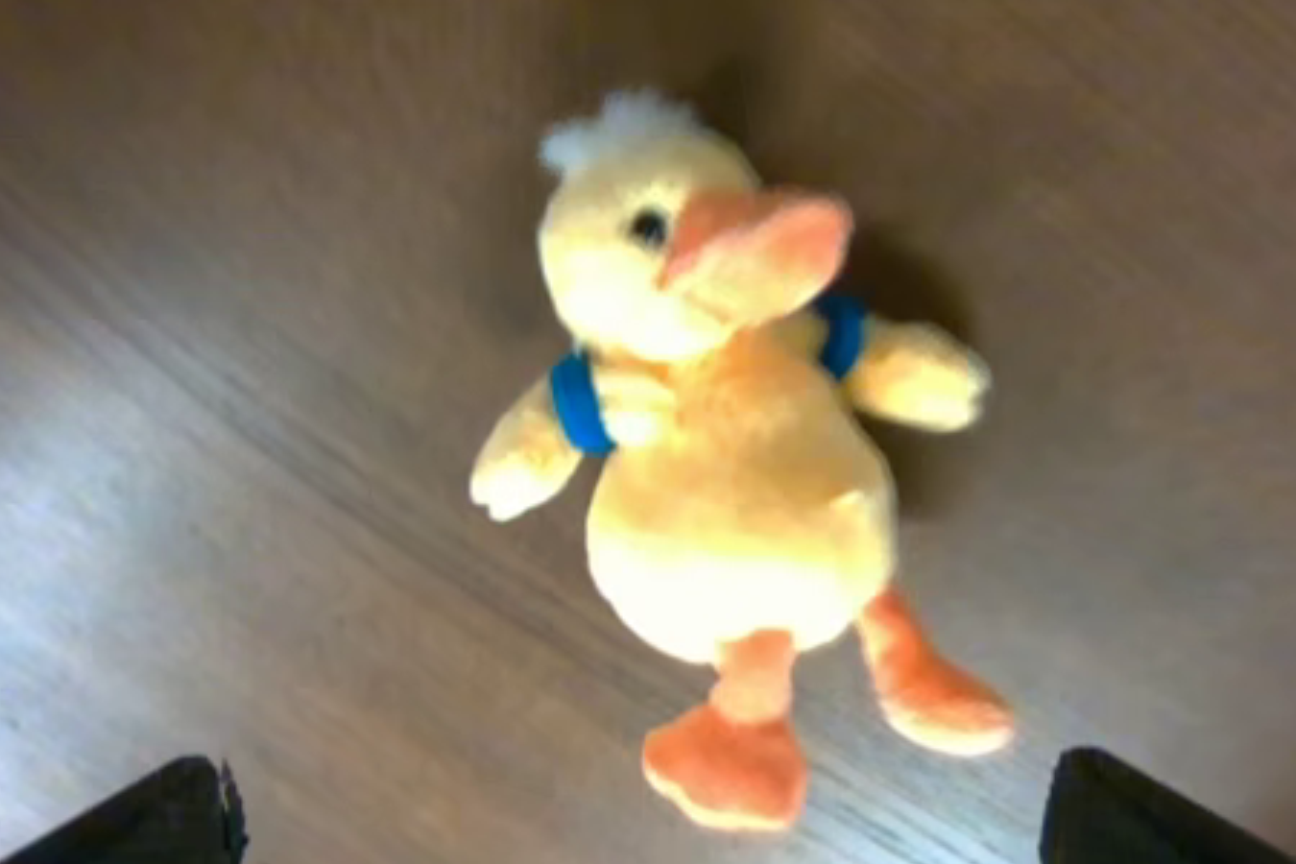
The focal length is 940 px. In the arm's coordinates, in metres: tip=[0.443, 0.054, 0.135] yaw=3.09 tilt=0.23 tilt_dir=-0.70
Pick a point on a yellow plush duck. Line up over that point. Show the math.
Yellow plush duck: pixel (712, 381)
Where the gripper would land: (727, 512)
Error right in the picture ~ -0.005 m
Error up in the picture ~ 0.022 m
Picture right, in the arm's axes = (cos(yaw), sin(yaw)) = (cos(3.09), sin(3.09)) = (-0.999, 0.052)
Picture up, in the arm's axes = (-sin(yaw), cos(yaw)) = (-0.052, -0.999)
Move = error right * picture right + error up * picture up = -0.005 * (-0.999, 0.052) + 0.022 * (-0.052, -0.999) = (0.004, -0.022) m
Target = tip + move = (0.443, 0.054) + (0.004, -0.022) = (0.447, 0.032) m
Length of the move = sqrt(0.004**2 + (-0.022)**2) = 0.022 m
Lined up before the move (within 0.02 m)? 0.022 >= 0.02, so no
